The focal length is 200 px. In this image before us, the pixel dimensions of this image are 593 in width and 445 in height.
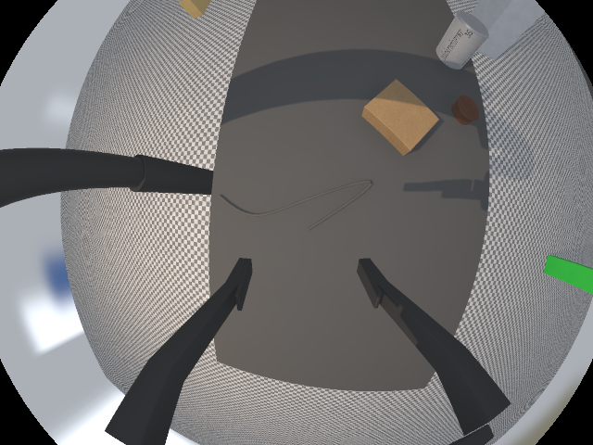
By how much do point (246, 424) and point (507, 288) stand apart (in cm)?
268.9

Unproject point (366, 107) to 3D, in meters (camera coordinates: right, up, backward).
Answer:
(0.102, 0.168, -0.251)

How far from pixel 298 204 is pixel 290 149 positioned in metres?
0.090

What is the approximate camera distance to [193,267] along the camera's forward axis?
1207 mm

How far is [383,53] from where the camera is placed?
263 millimetres

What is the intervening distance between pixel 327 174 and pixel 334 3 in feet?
1.407

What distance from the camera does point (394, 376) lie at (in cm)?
31.4

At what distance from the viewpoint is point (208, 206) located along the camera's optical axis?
3.750 ft

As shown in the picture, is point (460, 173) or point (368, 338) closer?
point (460, 173)

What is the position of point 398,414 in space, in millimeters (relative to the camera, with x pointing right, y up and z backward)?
(902, -1695, -1044)

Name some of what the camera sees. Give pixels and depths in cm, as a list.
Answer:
- cylinder [465,110]: 22.3 cm
- box [399,116]: 24.3 cm

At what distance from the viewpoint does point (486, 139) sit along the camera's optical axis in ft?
0.791

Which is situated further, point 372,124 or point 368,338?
point 368,338

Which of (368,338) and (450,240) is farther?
(368,338)

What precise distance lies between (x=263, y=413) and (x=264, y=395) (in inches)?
14.11

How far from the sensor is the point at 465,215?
0.267 meters

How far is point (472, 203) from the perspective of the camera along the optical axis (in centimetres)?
26.2

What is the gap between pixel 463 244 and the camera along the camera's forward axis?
0.272 meters
